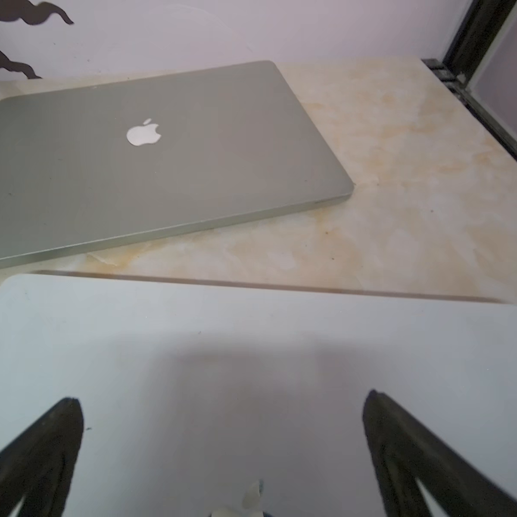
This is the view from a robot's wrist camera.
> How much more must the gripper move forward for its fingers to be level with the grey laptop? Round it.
16 cm forward.
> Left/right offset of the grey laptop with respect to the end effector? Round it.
7 cm left, more or less.
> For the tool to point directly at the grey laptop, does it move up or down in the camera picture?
Up in the wrist-cam view.
